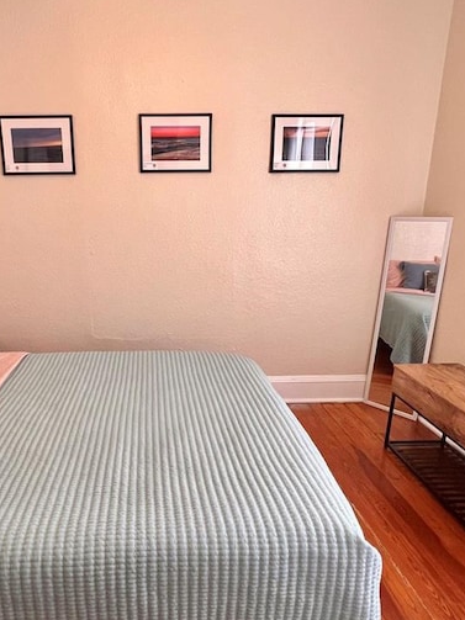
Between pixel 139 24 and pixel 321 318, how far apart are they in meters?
2.09

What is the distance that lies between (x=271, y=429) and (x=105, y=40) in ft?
7.44

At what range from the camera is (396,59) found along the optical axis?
8.94ft

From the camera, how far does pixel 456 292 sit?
2.70m

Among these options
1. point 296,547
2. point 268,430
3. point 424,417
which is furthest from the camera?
point 424,417

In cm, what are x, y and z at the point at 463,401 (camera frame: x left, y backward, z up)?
(-103, -216, -43)

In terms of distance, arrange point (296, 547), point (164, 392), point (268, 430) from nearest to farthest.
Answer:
point (296, 547) → point (268, 430) → point (164, 392)

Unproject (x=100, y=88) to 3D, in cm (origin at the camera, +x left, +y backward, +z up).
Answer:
(77, -241, 127)

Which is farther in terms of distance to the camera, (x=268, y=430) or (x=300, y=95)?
(x=300, y=95)

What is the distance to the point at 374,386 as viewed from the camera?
312 centimetres

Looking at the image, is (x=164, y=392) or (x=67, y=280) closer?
(x=164, y=392)

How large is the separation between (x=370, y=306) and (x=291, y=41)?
5.55 feet

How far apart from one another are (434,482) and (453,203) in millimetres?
1553

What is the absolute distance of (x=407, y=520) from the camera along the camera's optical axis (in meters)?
2.02

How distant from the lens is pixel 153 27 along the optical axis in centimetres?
240

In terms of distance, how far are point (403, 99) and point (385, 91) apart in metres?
0.13

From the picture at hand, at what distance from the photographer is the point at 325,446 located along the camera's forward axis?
8.32ft

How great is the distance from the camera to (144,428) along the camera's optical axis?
1.51m

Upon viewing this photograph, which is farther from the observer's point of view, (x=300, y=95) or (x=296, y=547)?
(x=300, y=95)

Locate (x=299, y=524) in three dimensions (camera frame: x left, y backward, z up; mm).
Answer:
(-158, -1108, -545)

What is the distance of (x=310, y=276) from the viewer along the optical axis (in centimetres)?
294

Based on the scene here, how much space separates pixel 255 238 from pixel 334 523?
1956 mm

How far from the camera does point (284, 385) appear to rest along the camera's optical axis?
306cm
